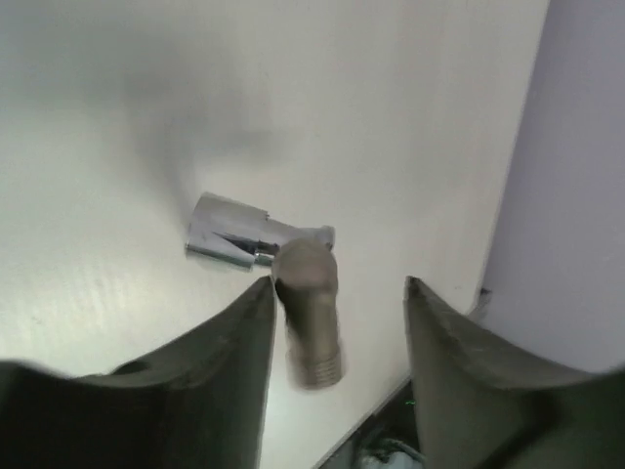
farthest of the point at (x=212, y=305) and the faucet at pixel (x=263, y=245): the point at (x=212, y=305)
farthest of the point at (x=145, y=199) and the point at (x=15, y=303): the point at (x=145, y=199)
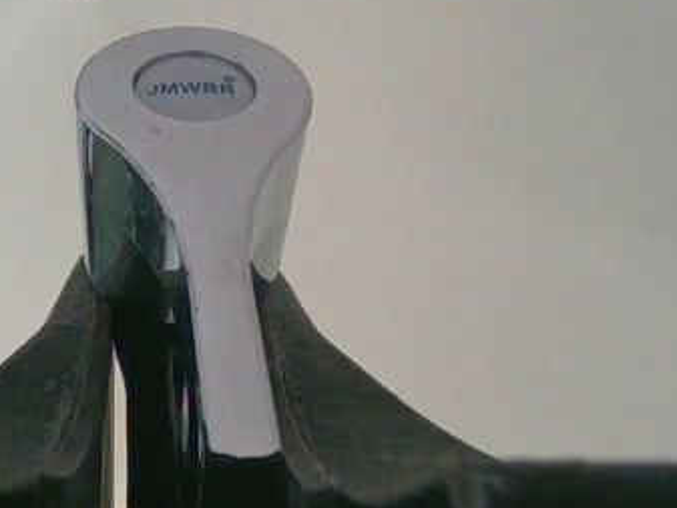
farthest of the point at (x=463, y=171) and the chrome faucet lever at pixel (x=193, y=169): the point at (x=463, y=171)
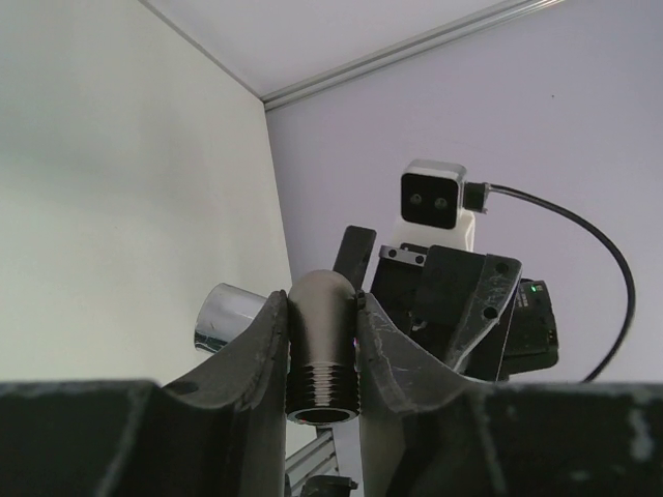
farthest of the point at (x=346, y=213) and the point at (x=523, y=300): the point at (x=346, y=213)
